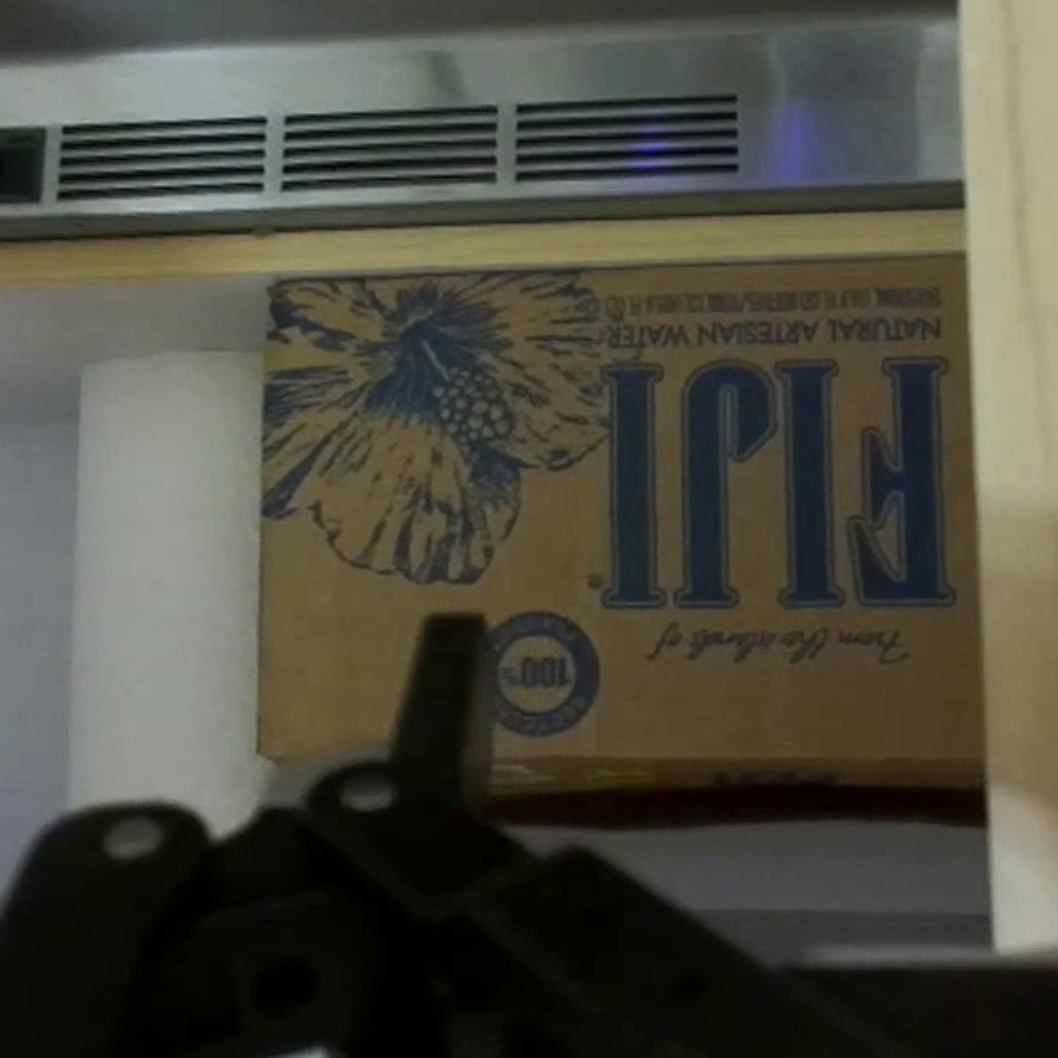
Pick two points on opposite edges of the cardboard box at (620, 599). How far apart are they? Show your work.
Actual size ~ 19.5 cm
Edges: (617, 270), (622, 785)
Apparent size = sqrt((622 - 617)**2 + (785 - 270)**2) = 515 px
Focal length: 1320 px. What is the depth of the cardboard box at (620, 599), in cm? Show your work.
Depth = focal length * actual size / apparent size = 1320 * 19.5 / 515 = 50.0 cm
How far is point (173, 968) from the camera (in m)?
0.100
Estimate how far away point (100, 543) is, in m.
0.635
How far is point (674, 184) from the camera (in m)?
0.483
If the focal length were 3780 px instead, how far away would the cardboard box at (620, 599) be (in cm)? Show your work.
Depth = focal length * actual size / apparent size = 3780 * 19.5 / 515 = 143.1 cm
